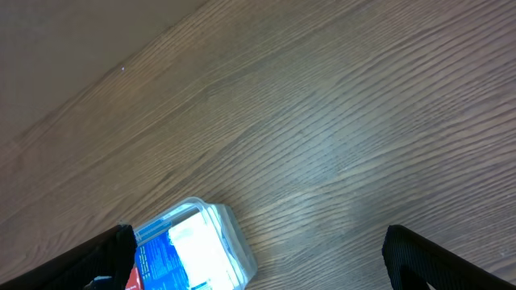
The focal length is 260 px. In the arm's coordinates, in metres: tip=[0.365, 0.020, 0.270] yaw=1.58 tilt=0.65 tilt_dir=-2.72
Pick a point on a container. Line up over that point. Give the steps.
Container: pixel (194, 254)
Where the gripper would land: (316, 200)
Error right in the picture ≈ -0.161 m
Error up in the picture ≈ -0.075 m
Picture right, in the arm's axes = (cos(yaw), sin(yaw)) = (cos(1.58), sin(1.58)) = (-0.009, 1.000)
Picture up, in the arm's axes = (-sin(yaw), cos(yaw)) = (-1.000, -0.009)
Move = error right × picture right + error up × picture up = -0.161 × (-0.009, 1.000) + (-0.075) × (-1.000, -0.009) = (0.076, -0.160) m
New position = tip + move = (0.365, 0.020) + (0.076, -0.160) = (0.441, -0.140) m
Distance to move = √(0.076² + (-0.160)²) = 0.177 m
Lined up before the move (within 0.02 m)? 0.177 ≥ 0.02, so no
